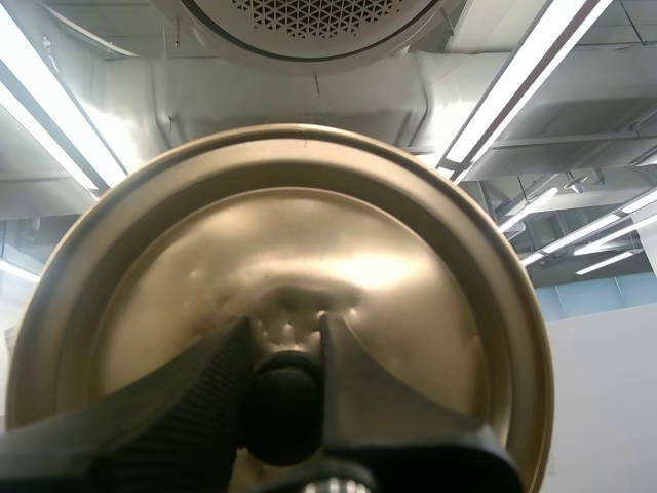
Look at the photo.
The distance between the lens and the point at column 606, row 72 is 8 ft.
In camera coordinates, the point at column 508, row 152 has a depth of 9 ft.
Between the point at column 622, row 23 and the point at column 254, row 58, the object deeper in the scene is the point at column 622, row 23.
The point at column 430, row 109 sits 7 ft from the camera.
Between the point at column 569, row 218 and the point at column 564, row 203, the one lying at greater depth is the point at column 569, row 218.
